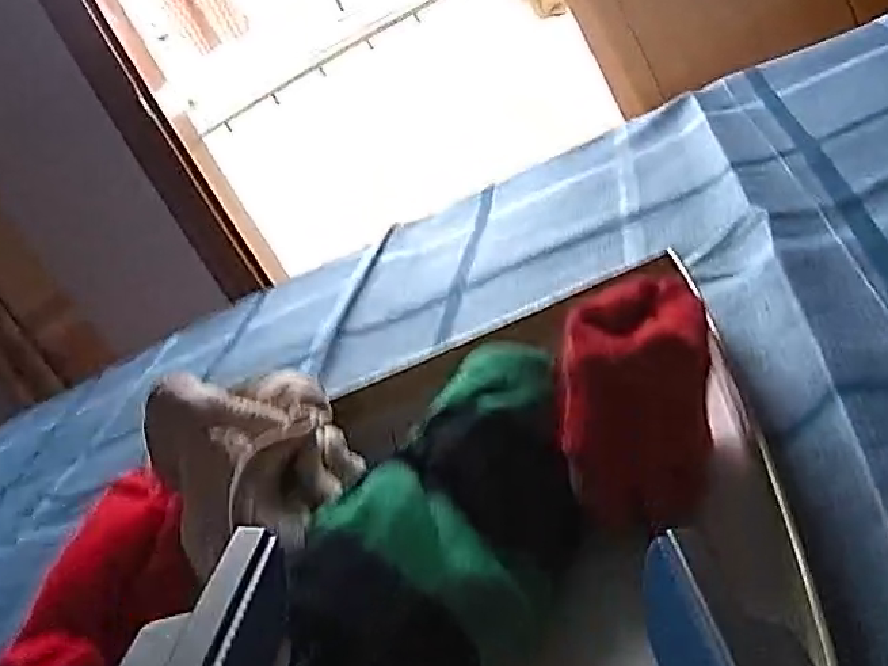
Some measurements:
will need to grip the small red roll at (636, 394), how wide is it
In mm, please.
42 millimeters
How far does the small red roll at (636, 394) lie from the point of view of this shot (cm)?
22.2 centimeters
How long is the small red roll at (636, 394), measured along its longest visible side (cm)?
7.6 centimeters
